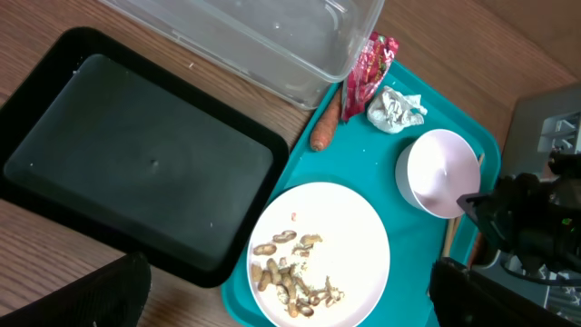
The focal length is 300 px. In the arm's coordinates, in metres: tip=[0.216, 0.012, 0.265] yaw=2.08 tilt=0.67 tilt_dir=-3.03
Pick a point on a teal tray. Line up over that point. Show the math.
Teal tray: pixel (364, 149)
Going straight down, the gripper lands at: (222, 225)
Error right in the image ≈ 0.192 m
Error up in the image ≈ 0.104 m
Image right, in the arm's axes = (cos(yaw), sin(yaw)) = (cos(2.08), sin(2.08)) = (-0.487, 0.873)
Image up, in the arm's axes = (-sin(yaw), cos(yaw)) = (-0.873, -0.487)
Move = error right × image right + error up × image up = 0.192 × (-0.487, 0.873) + 0.104 × (-0.873, -0.487) = (-0.184, 0.117) m
Target = tip + move = (0.216, 0.012) + (-0.184, 0.117) = (0.032, 0.129) m
Distance to move = √((-0.184)² + 0.117²) = 0.218 m
Lined up before moving (within 0.02 m)? 0.218 ≥ 0.02, so no
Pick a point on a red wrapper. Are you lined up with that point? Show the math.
Red wrapper: pixel (366, 76)
Going straight down, the gripper lands at: (222, 225)
Error right in the image ≈ 0.183 m
Error up in the image ≈ 0.200 m
Image right, in the arm's axes = (cos(yaw), sin(yaw)) = (cos(2.08), sin(2.08)) = (-0.487, 0.873)
Image up, in the arm's axes = (-sin(yaw), cos(yaw)) = (-0.873, -0.487)
Move = error right × image right + error up × image up = 0.183 × (-0.487, 0.873) + 0.200 × (-0.873, -0.487) = (-0.264, 0.062) m
Target = tip + move = (0.216, 0.012) + (-0.264, 0.062) = (-0.048, 0.074) m
Distance to move = √((-0.264)² + 0.062²) = 0.271 m
Lined up (within 0.02 m)? 0.271 ≥ 0.02, so no
